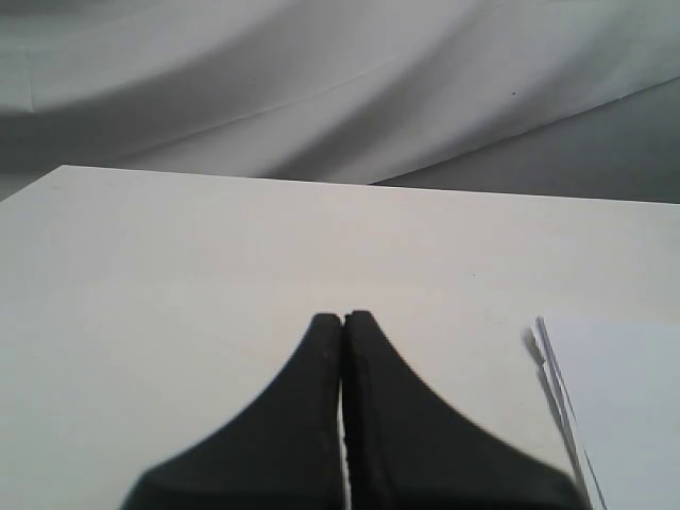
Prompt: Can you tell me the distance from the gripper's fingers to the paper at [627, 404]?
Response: ~29.7 centimetres.

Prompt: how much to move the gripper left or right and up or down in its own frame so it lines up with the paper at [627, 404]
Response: 18.4 centimetres right / 15.1 centimetres down.

